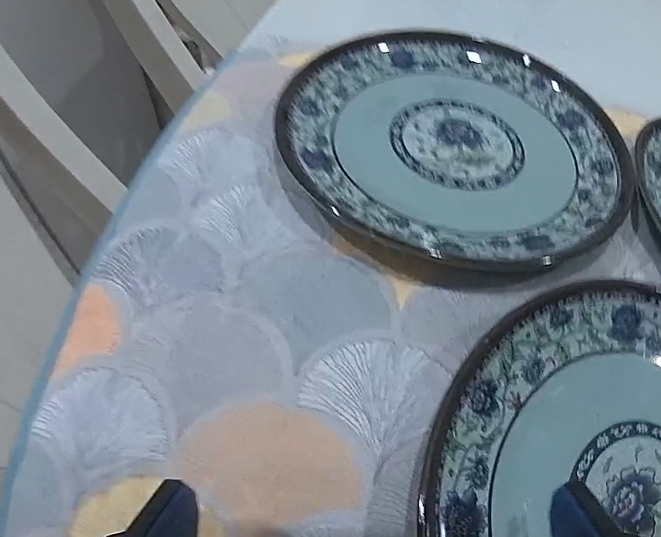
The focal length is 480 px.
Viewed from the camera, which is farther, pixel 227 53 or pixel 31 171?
pixel 227 53

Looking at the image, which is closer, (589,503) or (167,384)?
(589,503)

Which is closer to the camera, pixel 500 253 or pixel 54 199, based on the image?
pixel 500 253

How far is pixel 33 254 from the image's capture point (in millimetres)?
275

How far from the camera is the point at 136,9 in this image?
0.332 metres

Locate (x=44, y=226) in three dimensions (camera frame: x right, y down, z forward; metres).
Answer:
(-0.213, -0.040, 0.311)

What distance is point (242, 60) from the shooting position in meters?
0.276

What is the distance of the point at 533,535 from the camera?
0.407ft

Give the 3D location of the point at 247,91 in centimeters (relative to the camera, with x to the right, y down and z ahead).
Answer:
(-4.7, -10.1, 25.4)

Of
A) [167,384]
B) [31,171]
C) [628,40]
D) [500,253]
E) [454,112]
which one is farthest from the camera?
[628,40]

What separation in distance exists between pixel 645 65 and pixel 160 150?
39.2 centimetres

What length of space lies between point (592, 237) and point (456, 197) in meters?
0.062

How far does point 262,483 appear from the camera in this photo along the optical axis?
13.8 centimetres

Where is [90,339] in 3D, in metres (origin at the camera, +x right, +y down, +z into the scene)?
(-0.093, 0.024, 0.166)

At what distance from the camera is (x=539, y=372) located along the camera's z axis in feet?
0.495

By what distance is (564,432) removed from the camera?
142mm

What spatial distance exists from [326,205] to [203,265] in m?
0.054

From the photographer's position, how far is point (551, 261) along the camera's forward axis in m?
0.172

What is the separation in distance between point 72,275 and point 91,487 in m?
0.226

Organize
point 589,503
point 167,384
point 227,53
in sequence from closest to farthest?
point 589,503
point 167,384
point 227,53

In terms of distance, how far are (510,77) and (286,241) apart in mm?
173

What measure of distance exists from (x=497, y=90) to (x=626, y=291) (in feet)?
0.482

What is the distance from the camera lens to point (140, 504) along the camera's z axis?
0.133m
